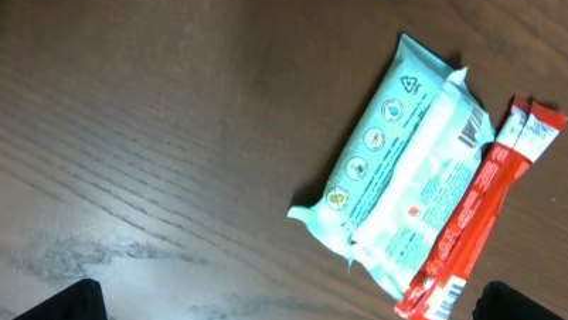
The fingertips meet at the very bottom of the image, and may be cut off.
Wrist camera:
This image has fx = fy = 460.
Input: Tell me how far the end effector's fingertips are from the teal packet near <397, 157>.
Output: 171 millimeters.
